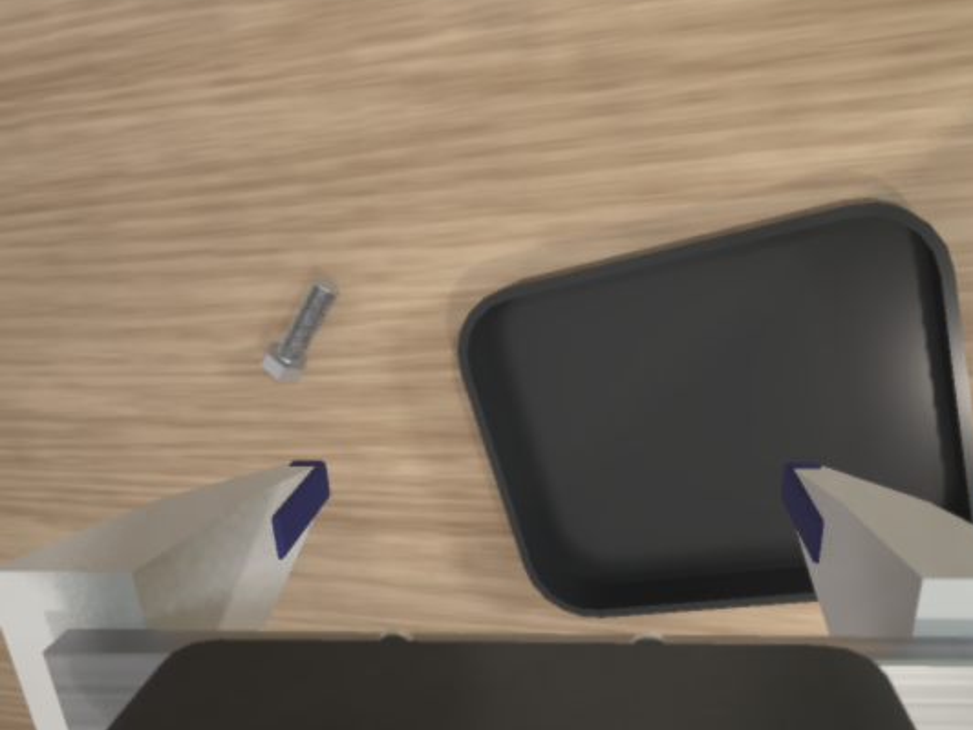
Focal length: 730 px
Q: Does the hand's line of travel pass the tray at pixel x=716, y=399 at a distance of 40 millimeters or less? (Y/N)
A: N
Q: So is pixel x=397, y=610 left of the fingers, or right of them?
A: I'd say left.
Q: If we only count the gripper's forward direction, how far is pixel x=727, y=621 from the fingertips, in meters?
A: Approximately 0.25 meters.
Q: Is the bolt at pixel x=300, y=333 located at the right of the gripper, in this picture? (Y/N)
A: N
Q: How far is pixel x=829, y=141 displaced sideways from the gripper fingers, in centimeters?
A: Looks like 13 centimeters right.
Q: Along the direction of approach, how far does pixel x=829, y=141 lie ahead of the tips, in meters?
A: About 0.24 meters.
